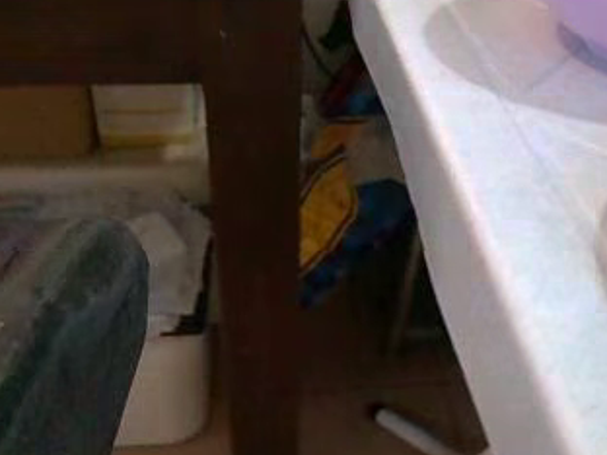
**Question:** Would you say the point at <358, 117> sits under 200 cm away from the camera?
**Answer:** yes

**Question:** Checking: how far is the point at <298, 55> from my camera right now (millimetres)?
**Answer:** roughly 468 mm

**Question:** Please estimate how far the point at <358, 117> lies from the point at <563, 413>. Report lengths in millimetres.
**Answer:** roughly 702 mm

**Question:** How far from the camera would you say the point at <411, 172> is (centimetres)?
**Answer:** roughly 29.6 cm

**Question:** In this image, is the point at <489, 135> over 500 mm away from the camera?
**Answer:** no

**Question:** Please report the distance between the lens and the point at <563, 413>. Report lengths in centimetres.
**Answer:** roughly 16.2 cm

